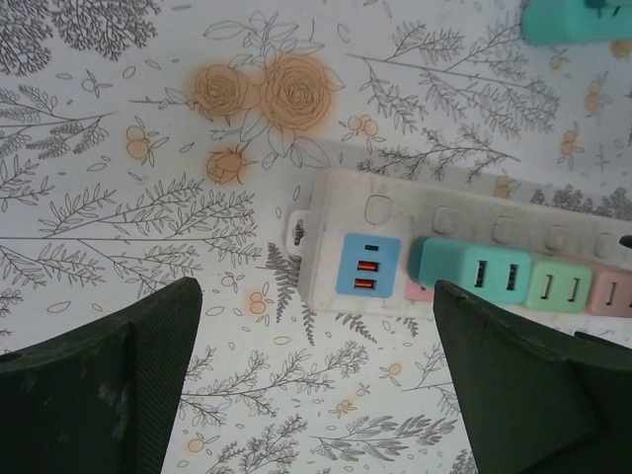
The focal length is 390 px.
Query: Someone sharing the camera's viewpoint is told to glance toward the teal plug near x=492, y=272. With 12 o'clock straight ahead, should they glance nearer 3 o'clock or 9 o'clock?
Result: 3 o'clock
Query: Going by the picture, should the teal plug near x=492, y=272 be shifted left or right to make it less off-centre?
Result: Left
